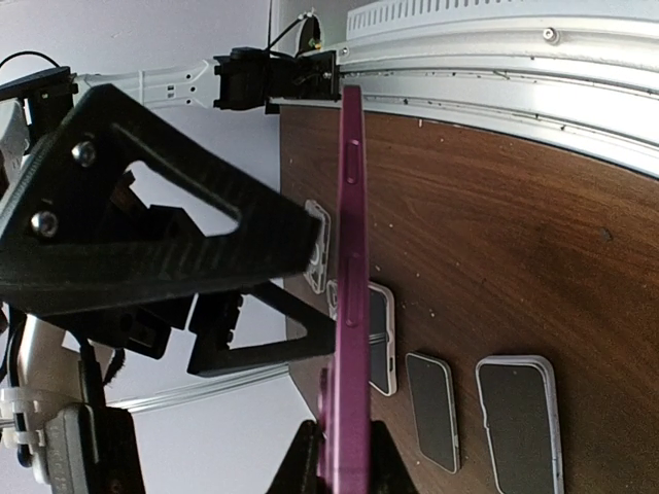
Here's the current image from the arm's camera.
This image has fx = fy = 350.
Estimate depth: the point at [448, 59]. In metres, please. Relative to the camera, the point at [448, 59] sits at a depth of 0.252 m.
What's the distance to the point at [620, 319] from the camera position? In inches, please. From the viewpoint of this photo, the point at [620, 319] is 6.6 in away.
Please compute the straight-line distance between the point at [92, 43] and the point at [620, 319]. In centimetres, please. Taking depth into account, the point at [92, 43] and the point at [620, 319] are 83.0 cm apart.
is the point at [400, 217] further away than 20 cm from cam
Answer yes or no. Yes
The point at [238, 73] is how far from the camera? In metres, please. Measured from the camera, the point at [238, 73] is 0.400 m away.
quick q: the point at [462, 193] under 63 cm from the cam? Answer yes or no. Yes
